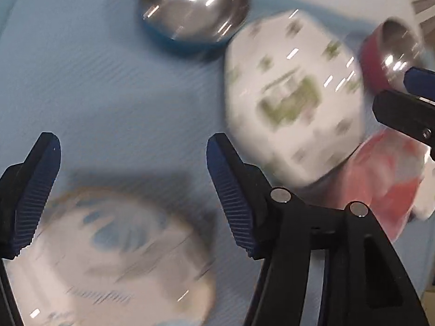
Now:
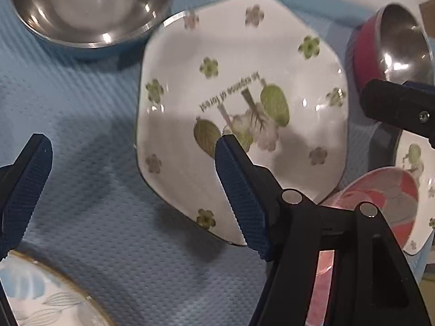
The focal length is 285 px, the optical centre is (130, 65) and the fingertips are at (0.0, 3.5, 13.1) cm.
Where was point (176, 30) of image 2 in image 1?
[244, 36]
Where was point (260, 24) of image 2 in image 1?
[299, 32]
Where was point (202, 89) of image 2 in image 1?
[263, 77]
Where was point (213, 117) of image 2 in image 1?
[270, 97]
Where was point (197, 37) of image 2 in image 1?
[259, 41]
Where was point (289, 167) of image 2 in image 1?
[322, 136]
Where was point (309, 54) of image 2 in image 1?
[333, 53]
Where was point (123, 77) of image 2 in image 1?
[210, 67]
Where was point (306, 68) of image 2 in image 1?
[331, 63]
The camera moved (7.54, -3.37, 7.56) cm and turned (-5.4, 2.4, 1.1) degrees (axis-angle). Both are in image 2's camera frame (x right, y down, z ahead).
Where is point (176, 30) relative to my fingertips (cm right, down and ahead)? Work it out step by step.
In image 1: (244, 36)
Lens distortion: too large to triangulate
Estimated depth ≈ 18.9 cm
Right of the camera = (x - centre x) * depth / focal length = (176 - 130) * 18.9 / 285 = 3.1 cm
Down from the camera = (y - centre y) * depth / focal length = (30 - 65) * 18.9 / 285 = -2.3 cm
From the fingertips = (right, down, depth) - fingertips = (3.1, -2.3, 18.9) - (0.0, 3.5, 13.1) = (3.1, -5.8, 5.8) cm
Would closing now pinch that exact spot? no
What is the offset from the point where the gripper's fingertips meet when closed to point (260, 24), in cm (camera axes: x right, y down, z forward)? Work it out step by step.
In image 1: (299, 32)
Lens distortion: too large to triangulate
Estimated depth ≈ 20.1 cm
Right of the camera ≈ 10.0 cm
Down from the camera ≈ -3.1 cm
From the fingertips = (right, down, depth) - fingertips = (10.0, -3.1, 20.1) - (0.0, 3.5, 13.1) = (10.0, -6.6, 7.0) cm
Would closing now pinch that exact spot? no
